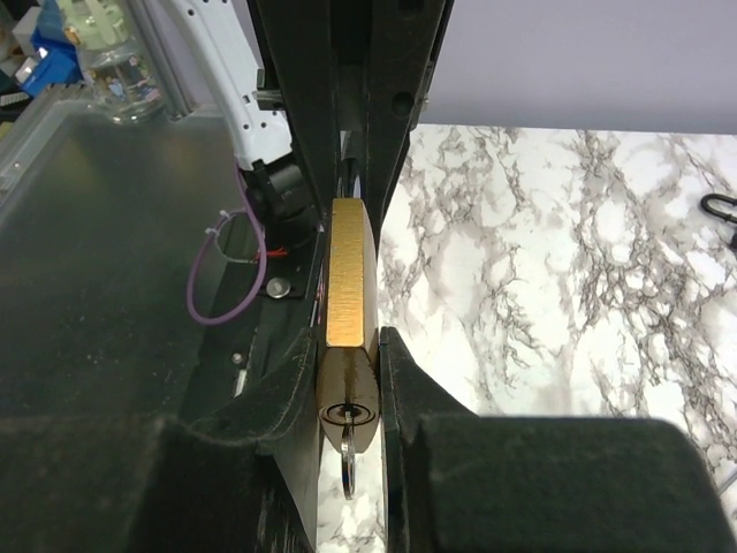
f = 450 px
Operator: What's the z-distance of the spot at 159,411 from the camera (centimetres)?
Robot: 49.0 centimetres.
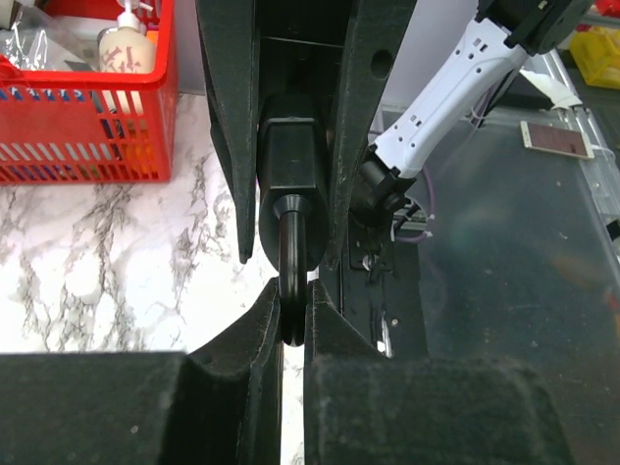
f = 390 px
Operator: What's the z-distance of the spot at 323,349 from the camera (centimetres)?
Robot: 8.0 centimetres.
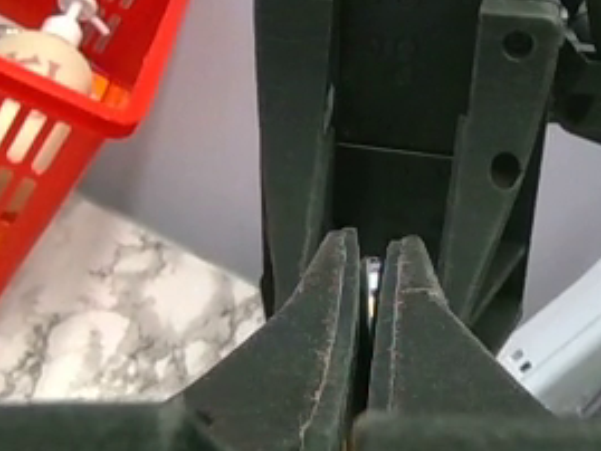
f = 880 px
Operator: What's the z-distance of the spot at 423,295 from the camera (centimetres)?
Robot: 11.2 centimetres.
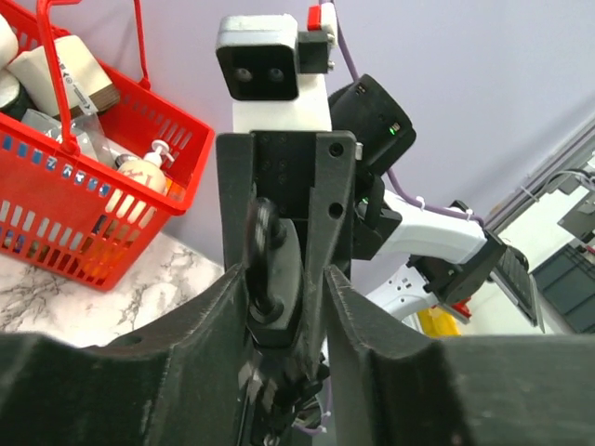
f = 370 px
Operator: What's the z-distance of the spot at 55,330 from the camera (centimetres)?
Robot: 49.4 centimetres.
